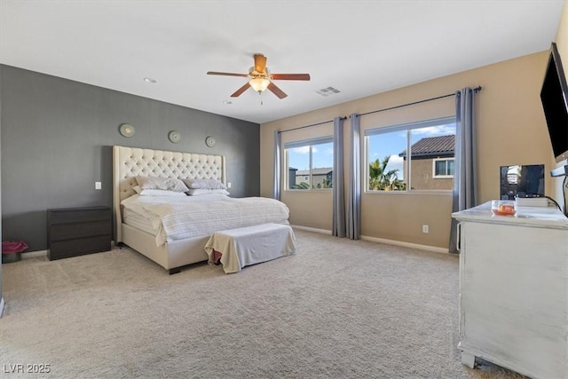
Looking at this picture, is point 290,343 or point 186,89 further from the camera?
point 186,89

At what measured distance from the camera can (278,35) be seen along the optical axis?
270 cm

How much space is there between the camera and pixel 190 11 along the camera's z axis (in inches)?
91.6

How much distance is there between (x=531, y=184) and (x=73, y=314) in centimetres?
432

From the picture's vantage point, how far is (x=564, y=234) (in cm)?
117

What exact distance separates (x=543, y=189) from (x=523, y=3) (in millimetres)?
1737

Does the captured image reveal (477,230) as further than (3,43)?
No

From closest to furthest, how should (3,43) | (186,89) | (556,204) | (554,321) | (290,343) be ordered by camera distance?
(554,321) → (290,343) → (556,204) → (3,43) → (186,89)

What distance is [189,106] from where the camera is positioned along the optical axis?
17.1 feet

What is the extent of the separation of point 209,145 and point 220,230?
9.30 ft

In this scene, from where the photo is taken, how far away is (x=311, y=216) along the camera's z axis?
5.66 meters

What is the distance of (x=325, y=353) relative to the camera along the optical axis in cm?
153

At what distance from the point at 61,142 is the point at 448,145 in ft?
19.3

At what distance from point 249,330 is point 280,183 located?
462 centimetres

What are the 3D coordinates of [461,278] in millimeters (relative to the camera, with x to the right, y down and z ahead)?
(1034, 516, 1458)

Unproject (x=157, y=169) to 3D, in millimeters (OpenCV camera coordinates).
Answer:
(-2359, -364, 4680)

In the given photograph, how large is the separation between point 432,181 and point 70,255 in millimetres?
5478

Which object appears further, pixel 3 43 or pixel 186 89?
pixel 186 89

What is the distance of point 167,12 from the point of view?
2.35 m

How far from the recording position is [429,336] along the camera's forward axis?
1690 mm

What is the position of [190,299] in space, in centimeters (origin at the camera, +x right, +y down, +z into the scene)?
(-84, 99, 225)

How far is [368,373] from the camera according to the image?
1.37m

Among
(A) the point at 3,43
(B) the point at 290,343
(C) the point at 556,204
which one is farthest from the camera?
(A) the point at 3,43
